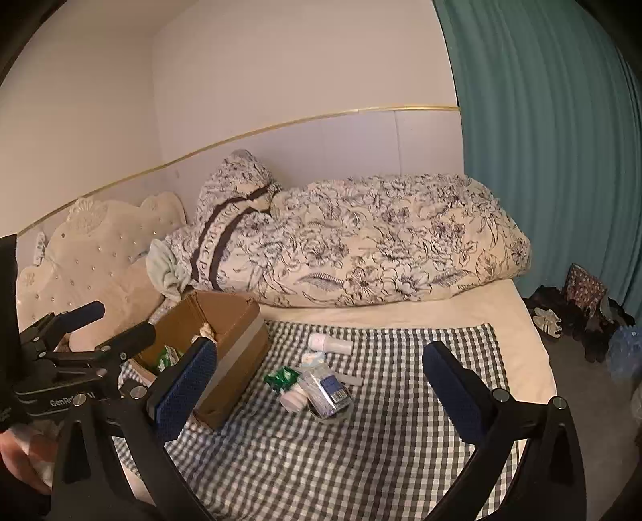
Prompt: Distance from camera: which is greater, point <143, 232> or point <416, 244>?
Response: point <143, 232>

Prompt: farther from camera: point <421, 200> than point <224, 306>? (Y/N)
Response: Y

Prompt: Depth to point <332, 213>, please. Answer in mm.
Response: approximately 802 mm

